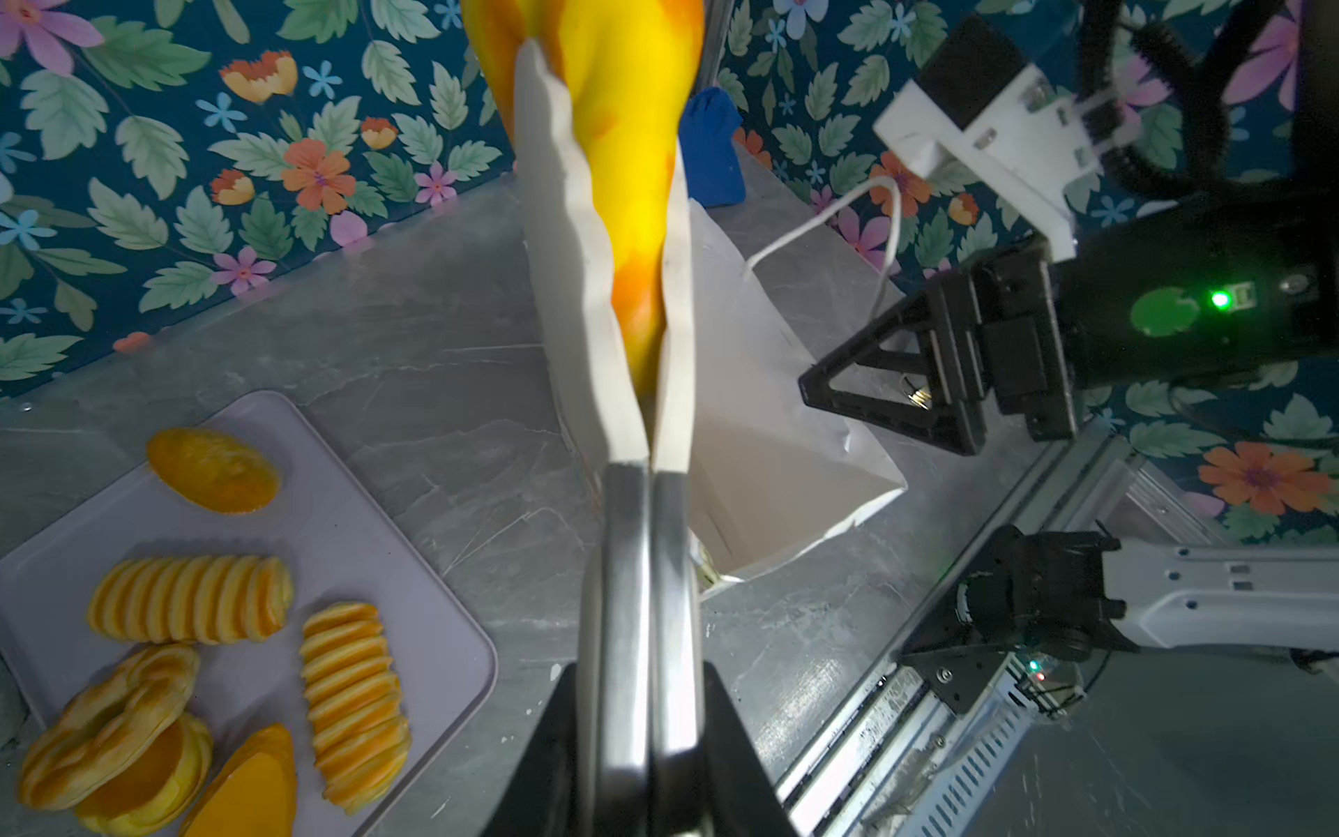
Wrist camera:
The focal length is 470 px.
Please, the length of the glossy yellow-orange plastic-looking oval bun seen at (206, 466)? about 11.5 cm
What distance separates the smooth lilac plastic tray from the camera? about 44.2 cm
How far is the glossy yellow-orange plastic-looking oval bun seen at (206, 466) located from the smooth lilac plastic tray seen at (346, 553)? about 13.4 cm
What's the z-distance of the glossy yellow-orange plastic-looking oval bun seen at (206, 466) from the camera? about 40.9 cm
